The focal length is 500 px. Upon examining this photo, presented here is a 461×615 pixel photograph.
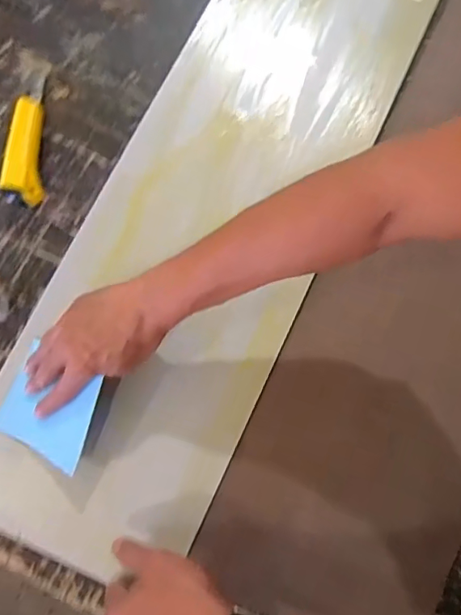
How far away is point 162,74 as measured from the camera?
2.085 feet

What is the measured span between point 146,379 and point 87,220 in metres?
0.189

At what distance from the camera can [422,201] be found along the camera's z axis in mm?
303

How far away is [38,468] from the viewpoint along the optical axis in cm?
52.9

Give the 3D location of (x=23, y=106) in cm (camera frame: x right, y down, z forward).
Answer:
(-22.5, -22.6, 62.6)

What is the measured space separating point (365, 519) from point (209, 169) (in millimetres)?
424

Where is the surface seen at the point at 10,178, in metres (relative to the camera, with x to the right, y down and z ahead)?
(-0.224, -0.133, 0.580)

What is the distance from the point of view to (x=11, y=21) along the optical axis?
0.689m

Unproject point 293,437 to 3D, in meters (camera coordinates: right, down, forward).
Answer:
(0.069, 0.135, 0.497)

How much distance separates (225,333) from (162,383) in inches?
3.25

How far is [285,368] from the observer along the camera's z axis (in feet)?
1.681

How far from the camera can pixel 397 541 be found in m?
0.455

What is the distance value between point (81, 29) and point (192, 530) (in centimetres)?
60.4

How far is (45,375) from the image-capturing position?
0.515 meters

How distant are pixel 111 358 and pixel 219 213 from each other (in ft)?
0.755

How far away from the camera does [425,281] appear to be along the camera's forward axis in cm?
55.6

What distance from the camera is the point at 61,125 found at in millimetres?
627

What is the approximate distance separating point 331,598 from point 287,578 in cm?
4.5
